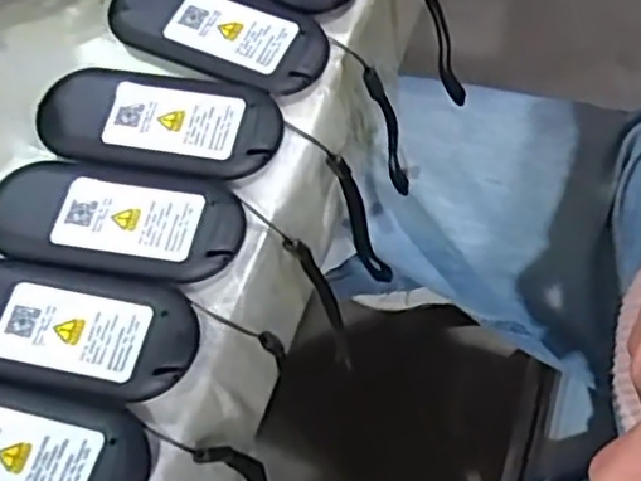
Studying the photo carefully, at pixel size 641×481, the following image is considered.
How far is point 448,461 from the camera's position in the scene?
88.0 cm

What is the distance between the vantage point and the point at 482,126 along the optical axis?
1.655 feet

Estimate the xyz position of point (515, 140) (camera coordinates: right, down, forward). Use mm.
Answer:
(125, -63, 490)

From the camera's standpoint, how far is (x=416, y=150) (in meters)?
0.515

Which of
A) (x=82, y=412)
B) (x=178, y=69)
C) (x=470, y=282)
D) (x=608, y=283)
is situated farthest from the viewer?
(x=470, y=282)

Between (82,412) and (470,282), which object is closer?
(82,412)

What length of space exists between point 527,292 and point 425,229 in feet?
0.273

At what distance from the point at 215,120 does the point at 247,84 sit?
0.019 metres

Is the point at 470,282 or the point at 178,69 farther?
the point at 470,282

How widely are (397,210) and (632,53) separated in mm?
655

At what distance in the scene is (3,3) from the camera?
1.188 feet

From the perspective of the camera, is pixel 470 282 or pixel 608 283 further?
pixel 470 282

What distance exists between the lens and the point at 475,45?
42.00 inches

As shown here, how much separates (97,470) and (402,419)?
0.639 m

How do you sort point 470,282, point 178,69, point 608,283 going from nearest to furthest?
1. point 178,69
2. point 608,283
3. point 470,282

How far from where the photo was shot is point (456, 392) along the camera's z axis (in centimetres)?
89.0

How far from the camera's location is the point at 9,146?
1.103 feet

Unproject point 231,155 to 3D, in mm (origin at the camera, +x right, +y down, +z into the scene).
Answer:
(-31, -33, 306)

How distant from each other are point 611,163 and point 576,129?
0.100ft

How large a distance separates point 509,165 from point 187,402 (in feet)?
0.917

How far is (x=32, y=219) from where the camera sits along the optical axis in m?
0.313

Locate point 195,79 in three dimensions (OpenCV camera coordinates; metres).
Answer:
(-0.047, -0.064, 0.323)

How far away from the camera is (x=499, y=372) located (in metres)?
0.893
